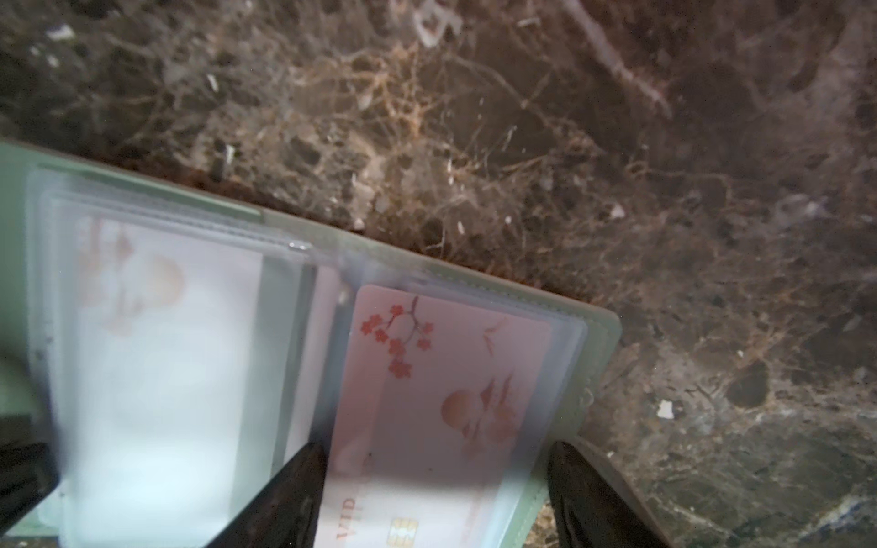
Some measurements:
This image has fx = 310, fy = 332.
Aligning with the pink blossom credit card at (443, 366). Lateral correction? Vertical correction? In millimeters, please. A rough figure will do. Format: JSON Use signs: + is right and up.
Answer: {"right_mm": 4, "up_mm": 26}
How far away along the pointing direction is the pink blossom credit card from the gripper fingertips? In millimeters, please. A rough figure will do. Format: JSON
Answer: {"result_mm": 10}
